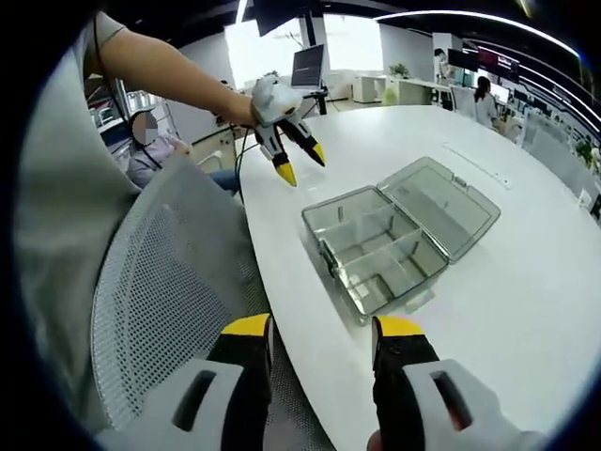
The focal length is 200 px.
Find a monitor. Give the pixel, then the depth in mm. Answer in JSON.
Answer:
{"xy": [308, 66], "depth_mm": 721}

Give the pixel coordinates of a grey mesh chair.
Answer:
(161,281)

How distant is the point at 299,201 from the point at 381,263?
19.7 centimetres

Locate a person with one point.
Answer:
(150, 141)

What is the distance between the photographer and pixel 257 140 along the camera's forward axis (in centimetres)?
32.1

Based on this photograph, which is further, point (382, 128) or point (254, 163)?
point (382, 128)

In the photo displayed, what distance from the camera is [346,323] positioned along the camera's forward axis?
0.653ft

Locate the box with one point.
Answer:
[376, 248]

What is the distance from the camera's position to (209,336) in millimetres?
156

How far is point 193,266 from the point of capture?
19.8cm

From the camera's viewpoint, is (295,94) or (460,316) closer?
(460,316)

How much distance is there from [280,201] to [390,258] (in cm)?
22.9

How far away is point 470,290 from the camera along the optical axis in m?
0.19

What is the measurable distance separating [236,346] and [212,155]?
4.506ft

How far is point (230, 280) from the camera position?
0.24 metres

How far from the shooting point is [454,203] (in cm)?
22.9

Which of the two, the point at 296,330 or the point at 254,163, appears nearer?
the point at 296,330

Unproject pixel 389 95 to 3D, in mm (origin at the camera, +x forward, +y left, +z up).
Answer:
(3052, -1431, 2610)

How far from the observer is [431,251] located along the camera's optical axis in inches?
8.00

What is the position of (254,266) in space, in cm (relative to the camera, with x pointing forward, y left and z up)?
(29.9, 9.8, -6.0)

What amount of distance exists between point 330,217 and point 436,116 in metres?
0.89
